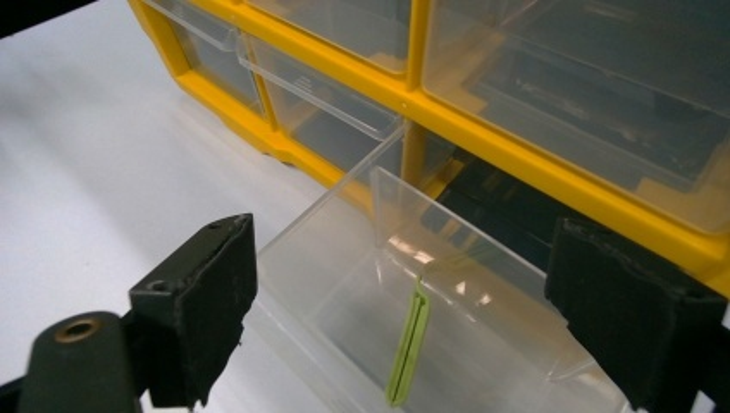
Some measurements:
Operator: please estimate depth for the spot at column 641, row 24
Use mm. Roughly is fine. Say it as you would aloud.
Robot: Ninety-four millimetres.
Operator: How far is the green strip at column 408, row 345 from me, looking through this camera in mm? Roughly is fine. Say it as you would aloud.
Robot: Two hundred two millimetres.
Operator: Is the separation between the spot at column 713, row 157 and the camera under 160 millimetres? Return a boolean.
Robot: True
